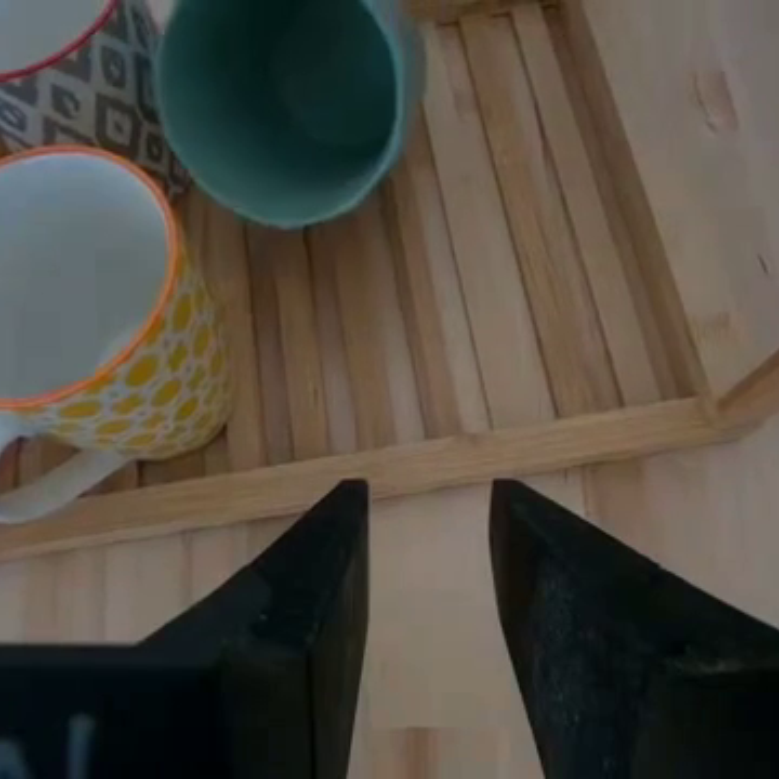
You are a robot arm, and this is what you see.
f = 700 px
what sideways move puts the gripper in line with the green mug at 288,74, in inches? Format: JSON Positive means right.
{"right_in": -2}
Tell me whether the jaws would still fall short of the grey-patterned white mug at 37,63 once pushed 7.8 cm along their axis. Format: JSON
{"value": true}
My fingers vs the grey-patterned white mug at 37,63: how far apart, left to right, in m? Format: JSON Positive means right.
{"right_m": -0.12}
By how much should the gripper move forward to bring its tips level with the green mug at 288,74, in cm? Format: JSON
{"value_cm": 22}
